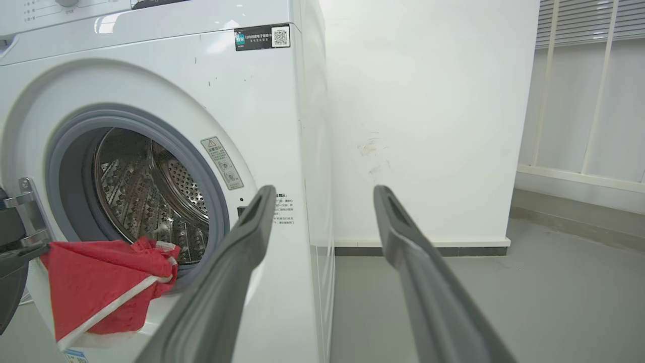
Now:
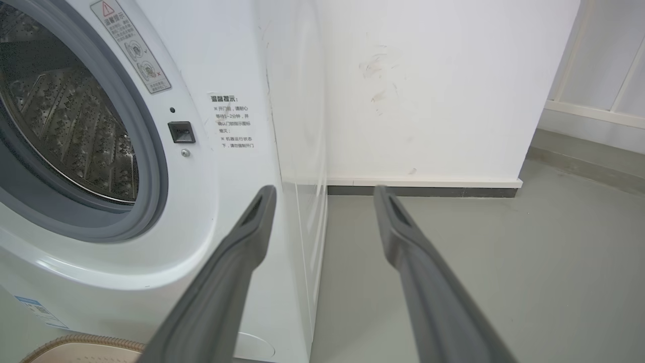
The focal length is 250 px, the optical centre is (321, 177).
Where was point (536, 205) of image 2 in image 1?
[526, 262]
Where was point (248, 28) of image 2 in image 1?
[297, 160]
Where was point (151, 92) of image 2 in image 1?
[229, 188]
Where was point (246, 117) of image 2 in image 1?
[291, 205]
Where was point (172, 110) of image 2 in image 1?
[241, 199]
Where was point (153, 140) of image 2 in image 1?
[224, 218]
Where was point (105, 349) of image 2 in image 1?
out of view
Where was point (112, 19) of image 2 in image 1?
[213, 148]
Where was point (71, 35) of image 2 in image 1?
[184, 155]
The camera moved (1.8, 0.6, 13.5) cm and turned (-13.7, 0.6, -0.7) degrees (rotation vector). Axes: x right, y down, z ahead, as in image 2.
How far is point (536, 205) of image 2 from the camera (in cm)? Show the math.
In image 1: (526, 262)
Lens distortion: small
Without the rotation = (526, 262) rotated by (13.7, -0.6, 0.7) degrees = (511, 201)
Shift in x = 511 - 536 = -25 px
Pixels from centre = 511 - 321 = 190 px
Depth = (focal length * move right - pixels from centre * move ahead) / shift = (250 * 1.8 - 190 * 13.5) / (-25) = (450 - 2565) / (-25) = -2115 / (-25) = 84.6 cm
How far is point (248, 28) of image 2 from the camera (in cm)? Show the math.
In image 1: (297, 160)
Lens distortion: small
Without the rotation = (297, 160) rotated by (13.7, -0.6, 0.7) degrees = (294, 97)
Shift in y = 97 - 28 = 69 px
Pixels from centre = 97 - 177 = -80 px
Depth = (focal length * move down - pixels from centre * move ahead) / shift = (250 * 0.6 - (-80) * 13.5) / 69 = (150 - (-1080)) / 69 = 1230 / 69 = 17.8 cm
